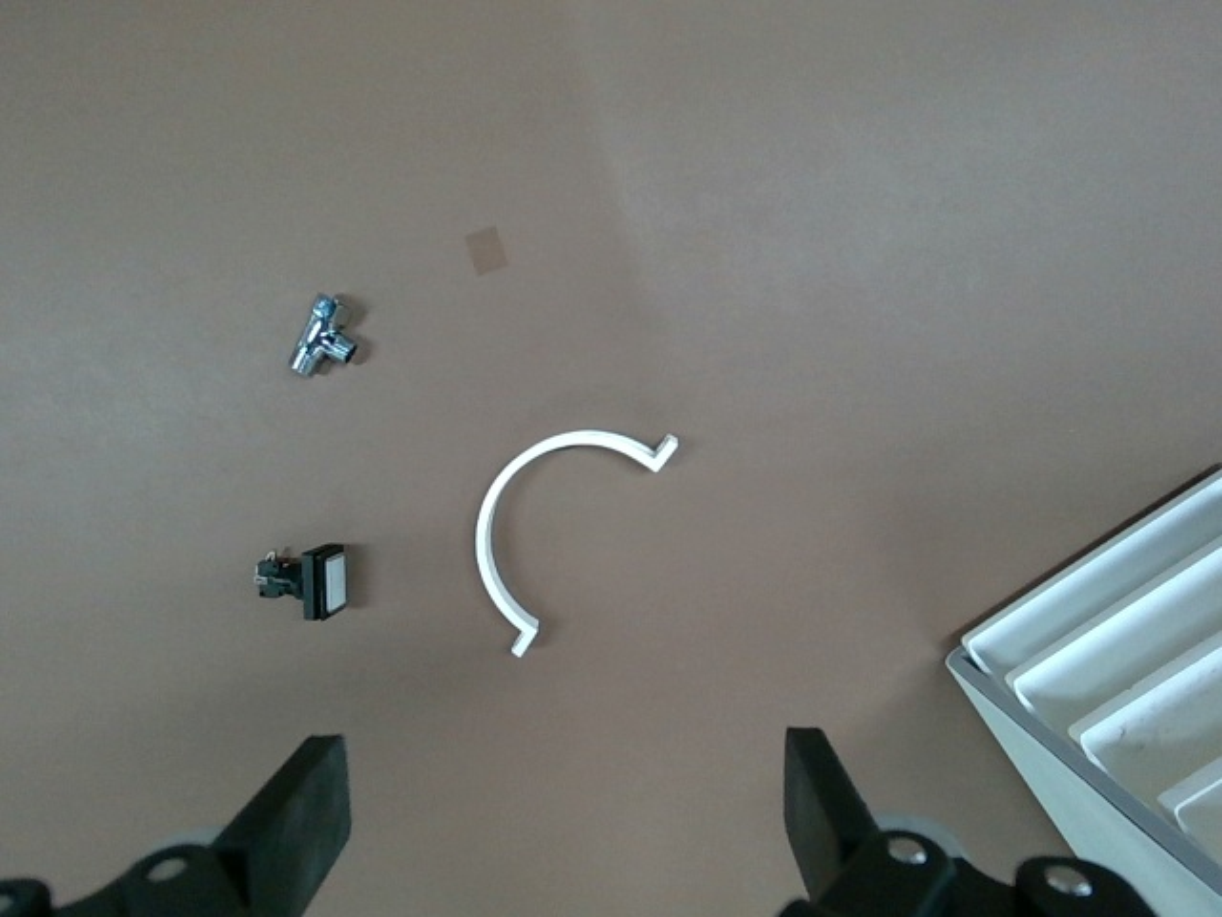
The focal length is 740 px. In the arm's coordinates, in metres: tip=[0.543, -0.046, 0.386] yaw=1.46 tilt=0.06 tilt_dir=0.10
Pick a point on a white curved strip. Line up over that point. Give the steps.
White curved strip: pixel (646, 457)
Spot straight below the gripper: (597, 477)
Offset right in the image ≈ 0.036 m
Offset up in the image ≈ 0.016 m
Image right, in the arm's axes = (cos(yaw), sin(yaw)) = (cos(1.46), sin(1.46)) = (0.111, 0.994)
Image up, in the arm's axes = (-sin(yaw), cos(yaw)) = (-0.994, 0.111)
Move = offset right * image right + offset up * image up = 0.036 * (0.111, 0.994) + 0.016 * (-0.994, 0.111) = (-0.012, 0.038) m
New position = tip + move = (0.543, -0.046) + (-0.012, 0.038) = (0.531, -0.008) m
Distance to move = sqrt((-0.012)^2 + 0.038^2) = 0.040 m
Lined up to begin with (within 0.02 m)? 0.040 >= 0.02, so no
